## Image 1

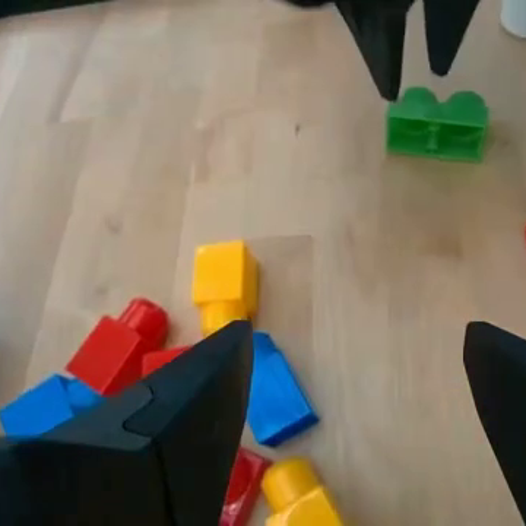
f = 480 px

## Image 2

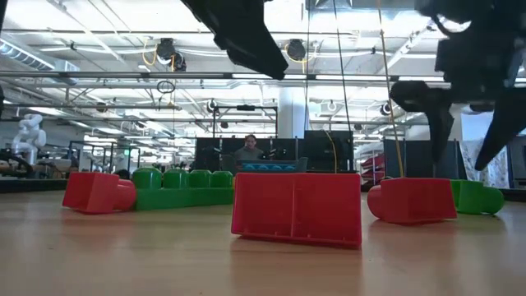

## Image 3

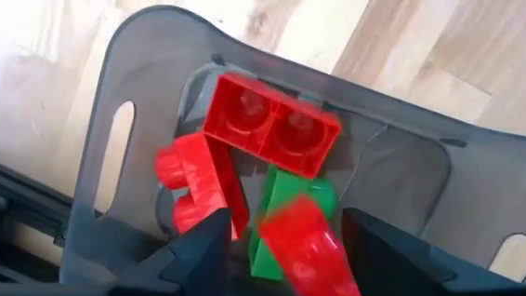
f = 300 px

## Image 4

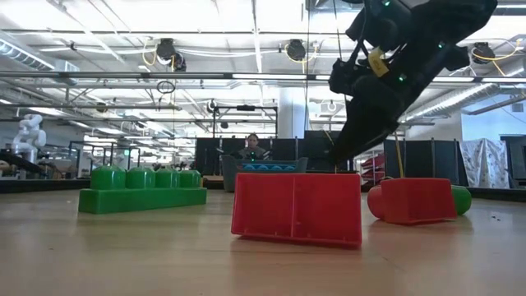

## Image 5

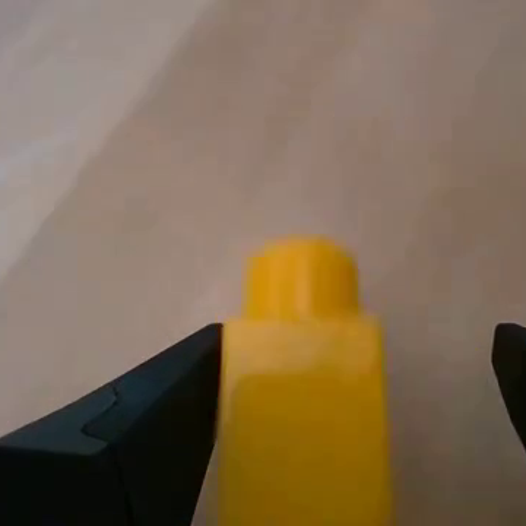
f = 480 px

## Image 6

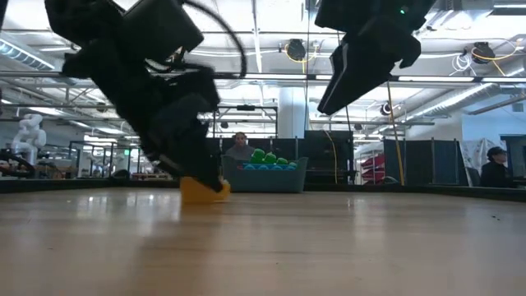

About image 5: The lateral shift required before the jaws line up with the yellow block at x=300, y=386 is 13 mm to the left.
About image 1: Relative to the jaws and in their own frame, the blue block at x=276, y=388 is 30 mm to the left, 86 mm down and 111 mm forward.
